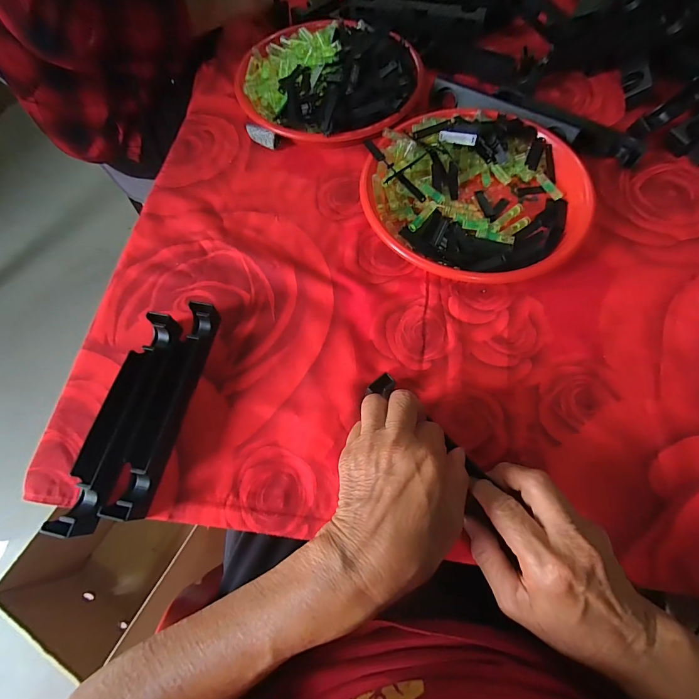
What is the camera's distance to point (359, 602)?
20.1cm

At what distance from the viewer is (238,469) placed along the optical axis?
0.315 meters

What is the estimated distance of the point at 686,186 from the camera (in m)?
0.422

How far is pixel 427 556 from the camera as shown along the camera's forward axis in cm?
21.3

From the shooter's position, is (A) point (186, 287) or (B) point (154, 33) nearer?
(A) point (186, 287)

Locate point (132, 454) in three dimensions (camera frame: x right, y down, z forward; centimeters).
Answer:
(-18.3, 8.9, 29.6)

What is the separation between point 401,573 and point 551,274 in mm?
327

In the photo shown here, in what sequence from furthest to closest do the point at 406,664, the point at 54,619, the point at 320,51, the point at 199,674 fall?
1. the point at 54,619
2. the point at 320,51
3. the point at 406,664
4. the point at 199,674

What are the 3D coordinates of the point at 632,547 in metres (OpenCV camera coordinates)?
(0.225, 0.158, 0.280)

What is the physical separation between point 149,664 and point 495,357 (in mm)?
347

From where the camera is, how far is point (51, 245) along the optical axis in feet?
3.519

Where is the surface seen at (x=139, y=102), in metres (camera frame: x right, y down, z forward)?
(-0.335, -0.394, 0.560)

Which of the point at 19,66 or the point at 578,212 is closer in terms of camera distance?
the point at 578,212

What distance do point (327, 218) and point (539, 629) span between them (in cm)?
42.2

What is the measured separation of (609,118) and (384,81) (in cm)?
31.0

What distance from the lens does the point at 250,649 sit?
0.200 meters

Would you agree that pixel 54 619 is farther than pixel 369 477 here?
Yes

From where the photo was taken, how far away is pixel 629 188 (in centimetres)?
42.7

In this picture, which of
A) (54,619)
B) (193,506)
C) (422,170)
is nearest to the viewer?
(193,506)

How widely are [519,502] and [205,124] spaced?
58.5cm

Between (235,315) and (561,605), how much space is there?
1.173ft

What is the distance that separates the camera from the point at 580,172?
0.401 m

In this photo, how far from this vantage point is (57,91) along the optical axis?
0.531 metres
